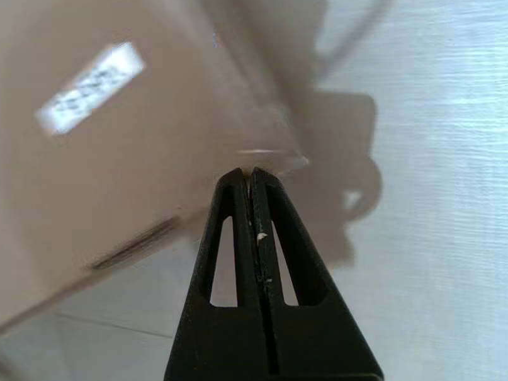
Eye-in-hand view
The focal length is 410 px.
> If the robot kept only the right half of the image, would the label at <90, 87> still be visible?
no
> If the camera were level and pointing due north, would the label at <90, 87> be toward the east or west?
west
